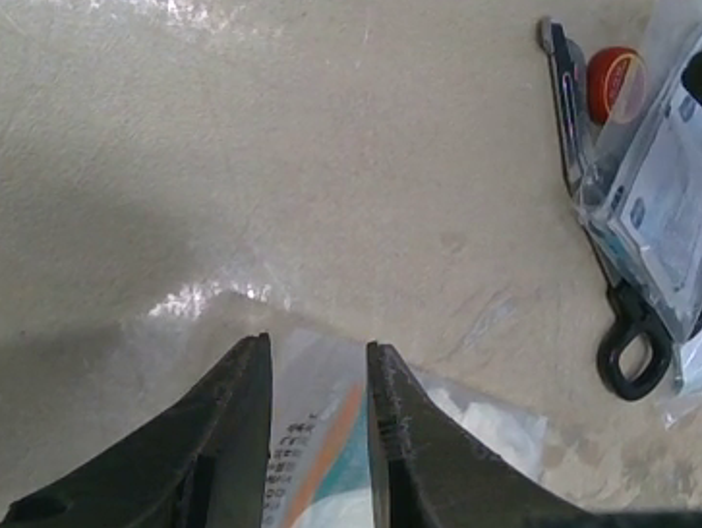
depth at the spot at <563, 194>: 0.245 m
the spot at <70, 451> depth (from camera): 0.168 m
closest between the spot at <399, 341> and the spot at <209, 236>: The spot at <209, 236>
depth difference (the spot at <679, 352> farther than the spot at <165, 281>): 0.118 m
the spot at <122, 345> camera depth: 0.171 m
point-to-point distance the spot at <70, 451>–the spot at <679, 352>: 0.226 m
